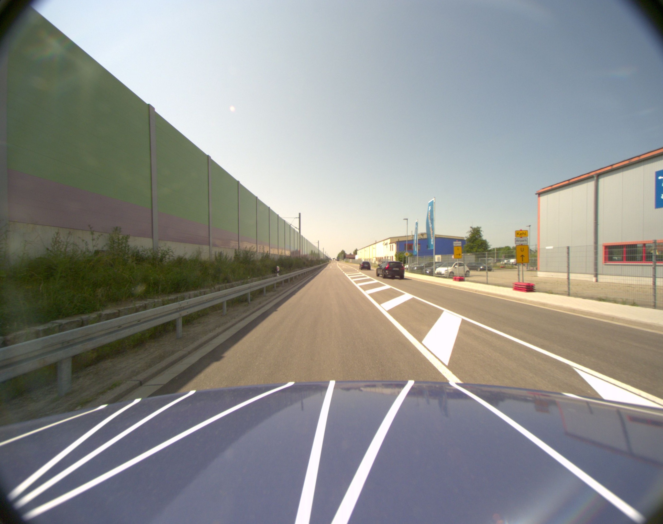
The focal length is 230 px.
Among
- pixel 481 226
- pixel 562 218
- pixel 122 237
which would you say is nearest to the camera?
pixel 122 237

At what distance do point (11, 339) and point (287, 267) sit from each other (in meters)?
20.1

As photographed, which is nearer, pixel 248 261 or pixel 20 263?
pixel 20 263

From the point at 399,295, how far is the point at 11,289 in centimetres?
1156

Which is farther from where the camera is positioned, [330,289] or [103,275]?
[330,289]

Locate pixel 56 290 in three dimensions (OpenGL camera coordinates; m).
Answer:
(-5.17, -0.48, -4.36)

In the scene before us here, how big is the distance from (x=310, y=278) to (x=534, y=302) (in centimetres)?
1735

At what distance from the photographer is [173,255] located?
29.8 feet

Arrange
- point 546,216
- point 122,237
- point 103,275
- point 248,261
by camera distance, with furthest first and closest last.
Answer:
point 546,216, point 248,261, point 122,237, point 103,275

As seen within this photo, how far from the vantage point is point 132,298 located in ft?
19.2

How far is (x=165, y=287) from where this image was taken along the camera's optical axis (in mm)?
7035

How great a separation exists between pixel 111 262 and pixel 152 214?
9.33 feet

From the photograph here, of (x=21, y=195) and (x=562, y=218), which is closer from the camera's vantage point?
(x=21, y=195)

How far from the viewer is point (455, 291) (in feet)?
44.6

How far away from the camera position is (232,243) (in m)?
14.5

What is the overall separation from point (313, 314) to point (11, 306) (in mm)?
6014

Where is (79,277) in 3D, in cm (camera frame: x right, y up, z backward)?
(-554, -29, -509)

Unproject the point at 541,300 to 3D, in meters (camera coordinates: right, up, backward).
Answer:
(8.52, -1.46, -9.50)

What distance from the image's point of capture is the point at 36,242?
194 inches

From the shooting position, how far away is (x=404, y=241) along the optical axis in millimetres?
59644

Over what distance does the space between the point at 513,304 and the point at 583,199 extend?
14.3 meters

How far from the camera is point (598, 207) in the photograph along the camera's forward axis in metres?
15.7

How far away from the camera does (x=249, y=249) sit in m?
16.8
